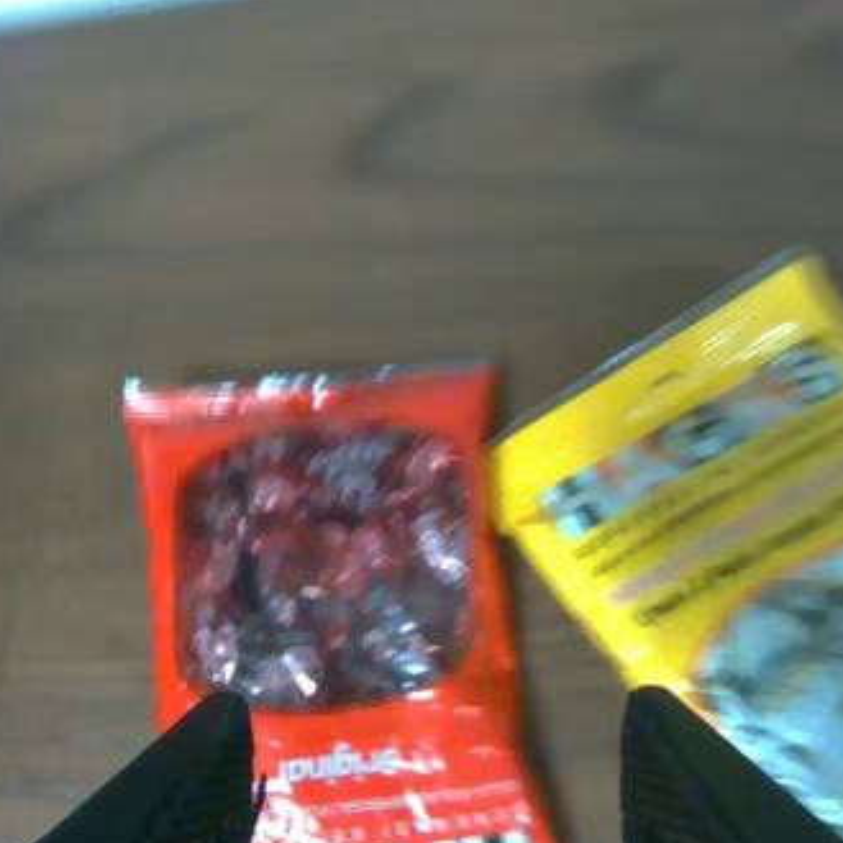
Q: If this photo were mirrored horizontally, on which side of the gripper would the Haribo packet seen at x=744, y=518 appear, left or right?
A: left
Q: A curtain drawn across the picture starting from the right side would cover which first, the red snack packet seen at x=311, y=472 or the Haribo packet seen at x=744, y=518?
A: the Haribo packet
